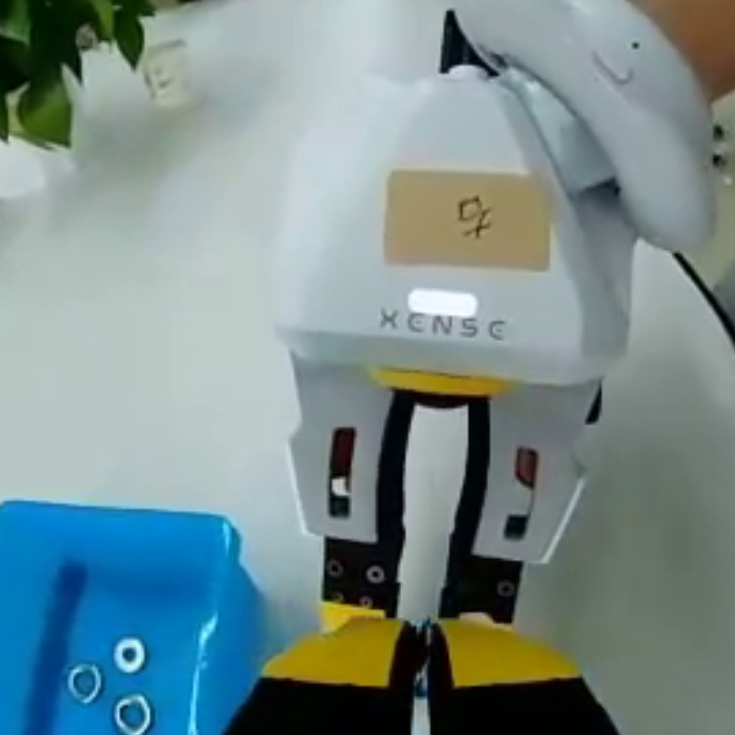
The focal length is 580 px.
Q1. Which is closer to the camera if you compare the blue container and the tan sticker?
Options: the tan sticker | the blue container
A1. the tan sticker

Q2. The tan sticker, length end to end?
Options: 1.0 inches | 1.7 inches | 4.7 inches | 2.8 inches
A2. 1.0 inches

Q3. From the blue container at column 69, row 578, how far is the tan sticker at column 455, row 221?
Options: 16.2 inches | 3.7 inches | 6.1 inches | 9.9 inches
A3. 9.9 inches

